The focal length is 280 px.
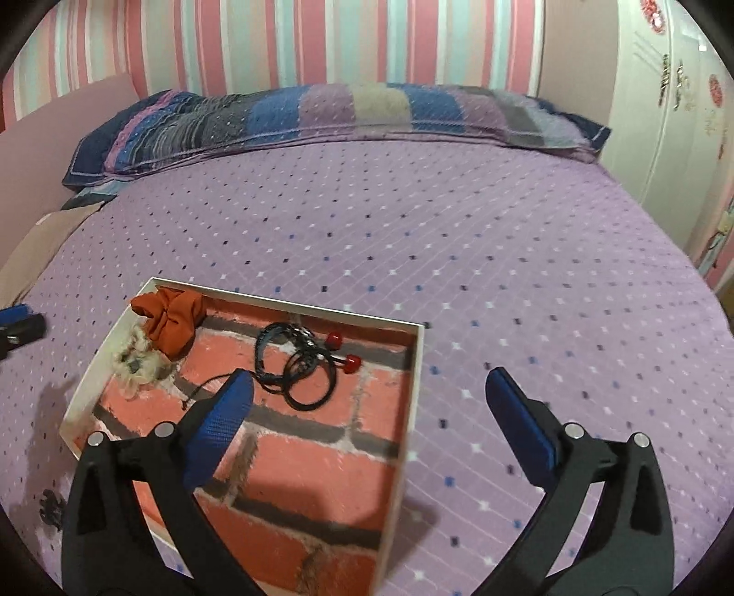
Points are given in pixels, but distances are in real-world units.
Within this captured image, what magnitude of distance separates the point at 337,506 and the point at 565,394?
22.9 centimetres

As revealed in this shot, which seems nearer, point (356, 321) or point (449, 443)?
point (449, 443)

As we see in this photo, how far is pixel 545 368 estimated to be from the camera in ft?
0.779

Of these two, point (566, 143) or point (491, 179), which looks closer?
point (491, 179)

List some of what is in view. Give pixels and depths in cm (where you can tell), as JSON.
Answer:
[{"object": "cream scrunchie", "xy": [136, 360], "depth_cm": 21.6}, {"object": "white wardrobe", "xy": [664, 114]}, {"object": "orange scrunchie", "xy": [171, 316], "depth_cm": 23.8}, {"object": "striped patchwork pillow", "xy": [320, 114], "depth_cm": 69.7}]

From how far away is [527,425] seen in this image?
0.233 ft

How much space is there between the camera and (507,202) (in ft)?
1.537

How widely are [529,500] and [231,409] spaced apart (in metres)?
0.227

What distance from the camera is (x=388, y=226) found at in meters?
0.400

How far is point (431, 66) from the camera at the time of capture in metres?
1.033

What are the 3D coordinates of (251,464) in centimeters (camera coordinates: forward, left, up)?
(18.1, 9.1, -13.7)

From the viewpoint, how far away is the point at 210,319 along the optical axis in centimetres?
28.3

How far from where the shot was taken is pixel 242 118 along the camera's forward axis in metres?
0.697

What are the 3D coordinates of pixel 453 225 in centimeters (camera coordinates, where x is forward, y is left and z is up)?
(40.5, -13.1, 9.9)

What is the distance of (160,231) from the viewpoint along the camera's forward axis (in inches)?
17.21

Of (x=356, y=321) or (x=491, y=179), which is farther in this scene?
(x=491, y=179)

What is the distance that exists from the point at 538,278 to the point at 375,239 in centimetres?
22.8

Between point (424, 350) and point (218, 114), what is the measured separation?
96.9 centimetres
